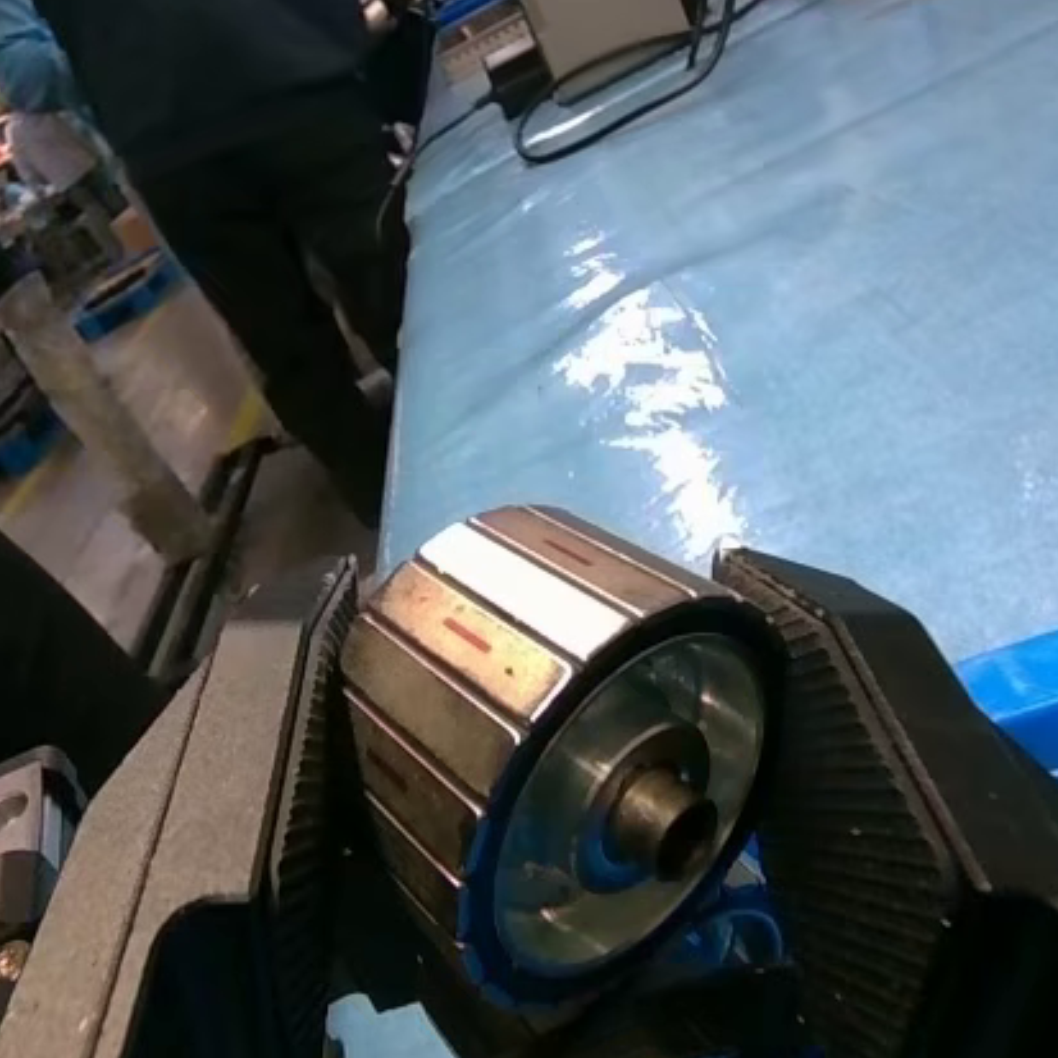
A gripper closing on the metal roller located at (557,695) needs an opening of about 3 centimetres.
